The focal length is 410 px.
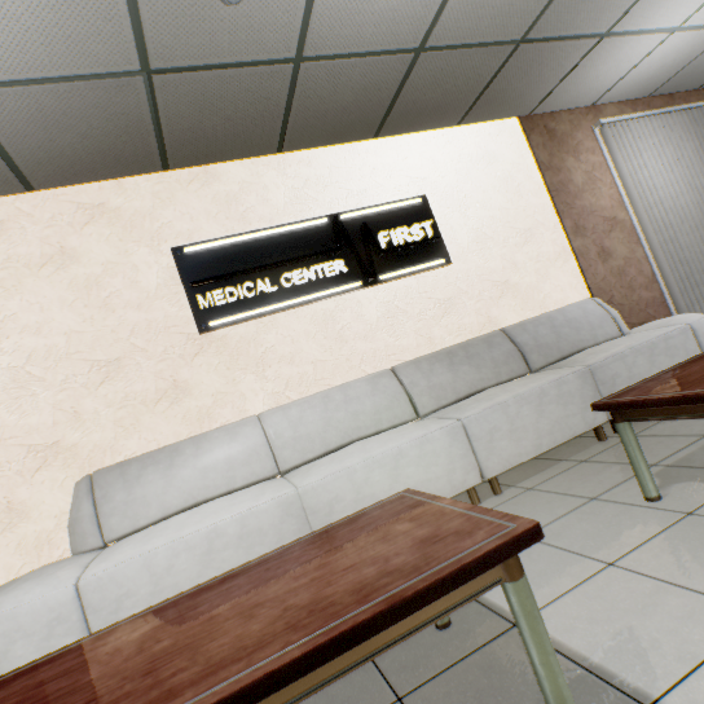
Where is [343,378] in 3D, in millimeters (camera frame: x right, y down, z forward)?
(-78, 238, 3614)

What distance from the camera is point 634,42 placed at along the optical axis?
4.28 meters

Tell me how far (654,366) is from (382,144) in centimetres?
318

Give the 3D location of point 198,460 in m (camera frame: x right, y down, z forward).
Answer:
(-1.10, 0.78, 2.90)

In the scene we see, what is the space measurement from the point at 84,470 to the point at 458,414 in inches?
107

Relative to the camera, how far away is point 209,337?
131 inches

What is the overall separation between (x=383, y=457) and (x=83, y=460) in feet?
7.09

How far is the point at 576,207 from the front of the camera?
4833 mm

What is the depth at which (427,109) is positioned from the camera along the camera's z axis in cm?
405

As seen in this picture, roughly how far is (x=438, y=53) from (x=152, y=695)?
4.15 meters

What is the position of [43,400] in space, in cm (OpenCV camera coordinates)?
(-223, 35, 289)

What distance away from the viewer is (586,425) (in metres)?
3.17

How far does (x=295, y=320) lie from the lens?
141 inches

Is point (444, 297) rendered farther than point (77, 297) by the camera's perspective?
Yes

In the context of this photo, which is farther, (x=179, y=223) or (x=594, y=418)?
(x=179, y=223)

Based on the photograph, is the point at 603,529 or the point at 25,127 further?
the point at 25,127

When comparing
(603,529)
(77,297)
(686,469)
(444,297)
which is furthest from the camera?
(444,297)

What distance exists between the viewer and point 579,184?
4958 millimetres

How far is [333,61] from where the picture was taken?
3.06 metres

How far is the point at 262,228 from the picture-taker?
3.67 metres

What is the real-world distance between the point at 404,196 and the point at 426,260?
0.71m

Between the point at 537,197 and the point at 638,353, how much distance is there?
2.16 meters

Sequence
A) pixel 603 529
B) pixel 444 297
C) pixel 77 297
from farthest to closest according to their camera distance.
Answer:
pixel 444 297, pixel 77 297, pixel 603 529
